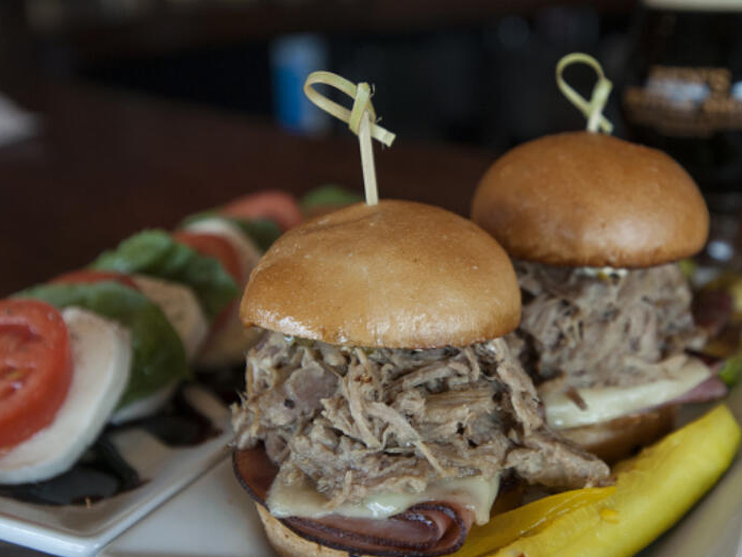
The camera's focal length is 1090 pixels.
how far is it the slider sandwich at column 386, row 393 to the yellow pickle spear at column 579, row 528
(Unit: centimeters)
6.5 centimetres
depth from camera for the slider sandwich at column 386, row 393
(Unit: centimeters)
30.4 centimetres
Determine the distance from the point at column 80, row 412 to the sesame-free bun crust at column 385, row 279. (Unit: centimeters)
11.2 centimetres
